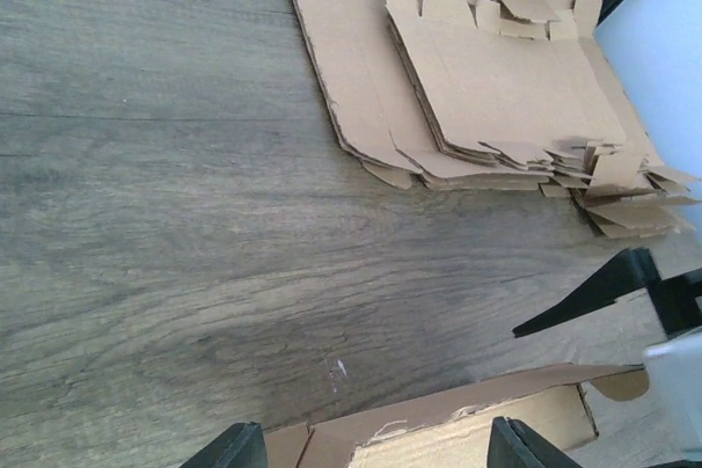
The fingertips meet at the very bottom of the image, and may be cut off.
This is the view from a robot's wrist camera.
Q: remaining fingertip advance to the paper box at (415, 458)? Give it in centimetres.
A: 9.0 centimetres
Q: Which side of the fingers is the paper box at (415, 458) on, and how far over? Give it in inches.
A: Right 0.7 inches
